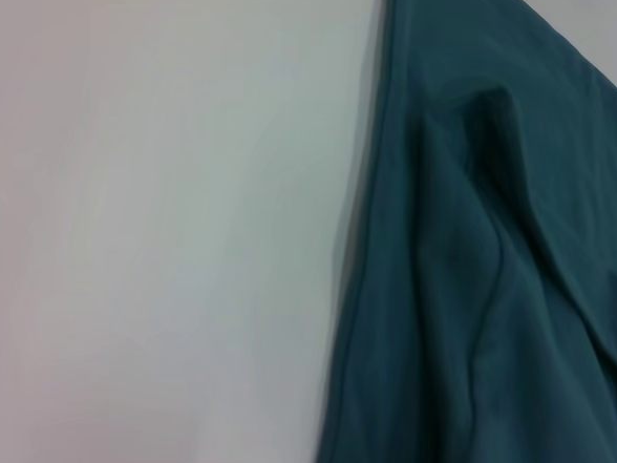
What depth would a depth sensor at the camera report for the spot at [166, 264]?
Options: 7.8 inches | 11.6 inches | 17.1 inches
7.8 inches
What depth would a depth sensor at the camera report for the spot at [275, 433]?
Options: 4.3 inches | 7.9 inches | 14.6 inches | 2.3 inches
7.9 inches
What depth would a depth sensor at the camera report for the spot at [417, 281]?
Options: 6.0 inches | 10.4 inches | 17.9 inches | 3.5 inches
10.4 inches
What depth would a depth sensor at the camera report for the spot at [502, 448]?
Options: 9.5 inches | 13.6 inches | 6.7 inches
9.5 inches
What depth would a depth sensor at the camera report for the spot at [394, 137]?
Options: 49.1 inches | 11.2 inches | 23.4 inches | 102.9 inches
11.2 inches
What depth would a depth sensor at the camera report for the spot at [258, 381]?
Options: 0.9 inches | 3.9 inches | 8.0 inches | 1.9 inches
8.0 inches
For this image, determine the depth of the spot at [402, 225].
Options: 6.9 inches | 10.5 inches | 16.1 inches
10.5 inches
